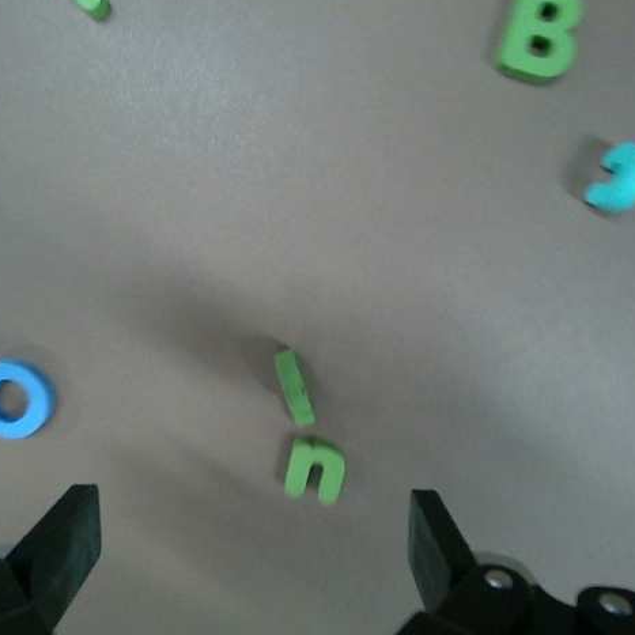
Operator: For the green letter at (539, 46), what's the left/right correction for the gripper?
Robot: Approximately 4.3 inches right.
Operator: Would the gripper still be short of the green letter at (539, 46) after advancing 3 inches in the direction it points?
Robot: no
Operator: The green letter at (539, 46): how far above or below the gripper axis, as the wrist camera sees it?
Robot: Roughly 6.4 inches up.
